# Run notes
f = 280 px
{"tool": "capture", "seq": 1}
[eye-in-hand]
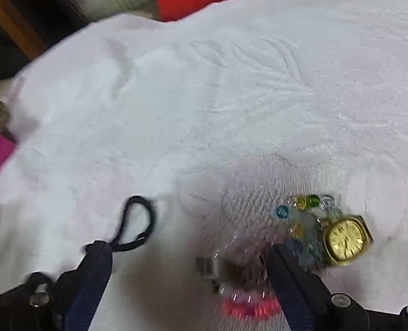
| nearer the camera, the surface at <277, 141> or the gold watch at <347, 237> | The gold watch at <347, 237>. |
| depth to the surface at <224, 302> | 13.3 cm. |
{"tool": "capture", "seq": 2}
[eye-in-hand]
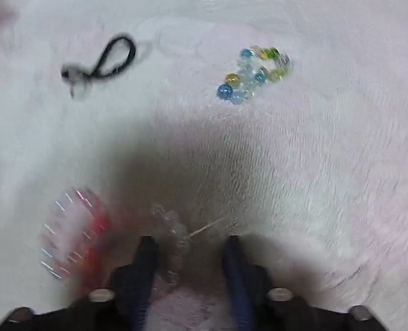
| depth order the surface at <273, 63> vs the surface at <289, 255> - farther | The surface at <273, 63>. |
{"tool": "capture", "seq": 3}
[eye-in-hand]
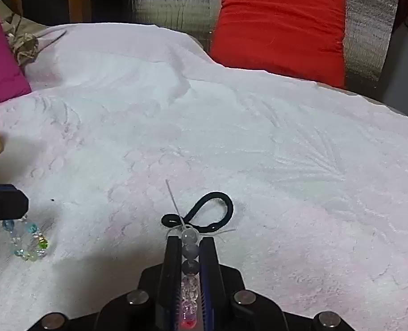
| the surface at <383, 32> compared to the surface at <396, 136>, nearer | The surface at <396, 136>. |
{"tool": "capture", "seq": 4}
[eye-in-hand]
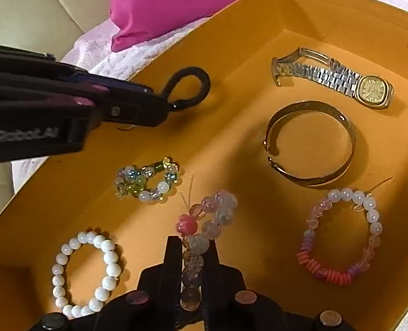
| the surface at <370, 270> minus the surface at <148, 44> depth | -19.9 cm. |
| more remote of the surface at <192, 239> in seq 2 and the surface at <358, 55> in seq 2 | The surface at <358, 55> in seq 2. |
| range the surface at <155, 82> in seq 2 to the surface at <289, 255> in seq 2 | 14.6 cm. |
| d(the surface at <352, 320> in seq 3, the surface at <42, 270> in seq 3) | 25.7 cm. |
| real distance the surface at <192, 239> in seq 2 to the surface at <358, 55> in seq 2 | 19.2 cm. |
